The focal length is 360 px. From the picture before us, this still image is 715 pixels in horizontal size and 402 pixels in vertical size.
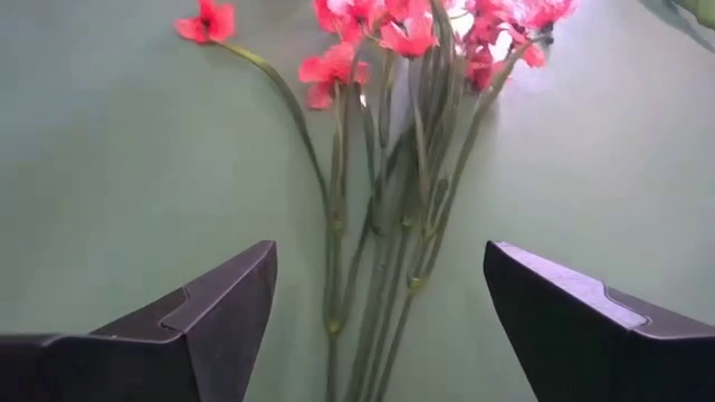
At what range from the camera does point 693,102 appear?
245mm

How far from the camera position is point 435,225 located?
0.514 ft

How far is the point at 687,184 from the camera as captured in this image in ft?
0.65

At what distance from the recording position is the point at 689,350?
0.161 feet

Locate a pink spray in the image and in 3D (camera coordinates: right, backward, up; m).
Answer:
(413, 133), at (0.029, -0.179, 0.032)

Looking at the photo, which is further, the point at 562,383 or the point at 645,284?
the point at 645,284

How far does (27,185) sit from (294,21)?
172 mm

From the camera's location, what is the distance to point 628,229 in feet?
0.57

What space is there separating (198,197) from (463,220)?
0.12 meters

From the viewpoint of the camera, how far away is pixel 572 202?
0.586ft

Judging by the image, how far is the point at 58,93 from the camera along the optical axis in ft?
0.58

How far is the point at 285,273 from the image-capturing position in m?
0.14

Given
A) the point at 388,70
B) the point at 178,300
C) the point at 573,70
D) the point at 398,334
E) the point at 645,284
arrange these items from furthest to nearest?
the point at 573,70, the point at 388,70, the point at 645,284, the point at 398,334, the point at 178,300

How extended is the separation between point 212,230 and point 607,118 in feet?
0.77

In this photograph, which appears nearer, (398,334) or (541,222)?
(398,334)

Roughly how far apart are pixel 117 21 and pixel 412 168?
19.9 centimetres

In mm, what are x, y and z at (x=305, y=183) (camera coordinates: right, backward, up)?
(-23, -165, 6)

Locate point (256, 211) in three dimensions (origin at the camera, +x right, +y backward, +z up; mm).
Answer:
(-42, -154, -6)
